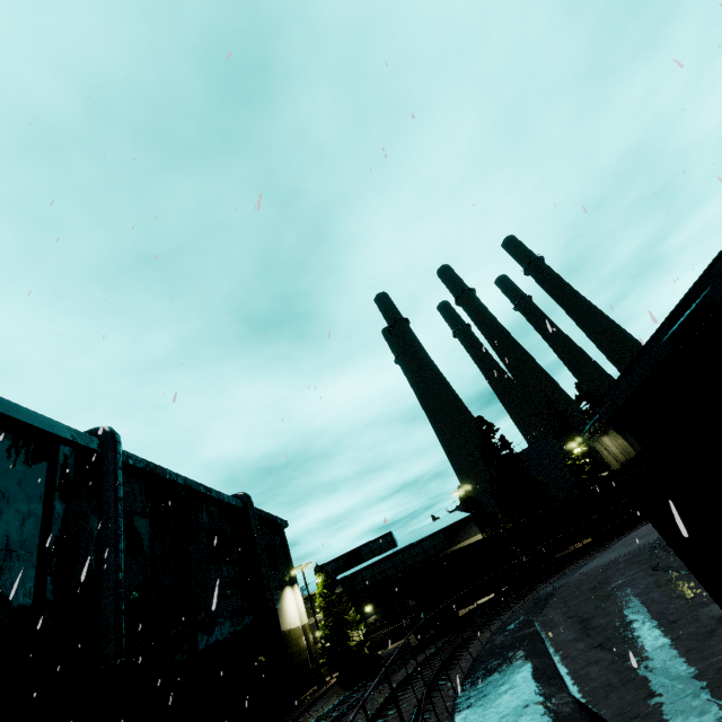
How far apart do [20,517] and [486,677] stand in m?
18.9

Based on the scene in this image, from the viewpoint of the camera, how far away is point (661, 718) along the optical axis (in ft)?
17.2

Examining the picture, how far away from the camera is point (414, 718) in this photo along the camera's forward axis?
991 centimetres

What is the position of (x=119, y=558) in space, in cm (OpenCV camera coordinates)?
(-1093, 895, 1631)

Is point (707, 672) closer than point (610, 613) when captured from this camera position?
Yes

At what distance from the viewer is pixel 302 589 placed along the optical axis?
4853 cm

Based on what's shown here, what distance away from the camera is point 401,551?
4234 centimetres

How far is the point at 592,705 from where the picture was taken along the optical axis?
6477mm

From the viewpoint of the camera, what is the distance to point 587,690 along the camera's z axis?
23.3 ft

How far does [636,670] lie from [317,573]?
37.9 meters

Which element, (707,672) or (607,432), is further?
(707,672)

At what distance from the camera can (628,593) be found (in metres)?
12.3

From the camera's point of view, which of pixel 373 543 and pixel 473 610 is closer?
pixel 473 610

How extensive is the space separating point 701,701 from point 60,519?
2139 cm

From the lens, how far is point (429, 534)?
141ft

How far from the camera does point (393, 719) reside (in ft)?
38.2

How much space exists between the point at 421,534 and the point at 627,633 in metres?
40.7

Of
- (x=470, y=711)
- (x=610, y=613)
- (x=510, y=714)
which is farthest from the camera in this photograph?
(x=610, y=613)

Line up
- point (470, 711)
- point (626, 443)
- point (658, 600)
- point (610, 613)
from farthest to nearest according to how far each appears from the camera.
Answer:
point (610, 613) → point (658, 600) → point (470, 711) → point (626, 443)

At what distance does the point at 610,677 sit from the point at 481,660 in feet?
28.9

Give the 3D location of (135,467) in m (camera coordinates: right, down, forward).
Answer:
(-13.65, 6.46, 21.89)

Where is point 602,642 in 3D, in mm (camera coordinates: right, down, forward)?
(6138, 7139, 9156)

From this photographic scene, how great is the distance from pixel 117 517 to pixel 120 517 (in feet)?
0.37
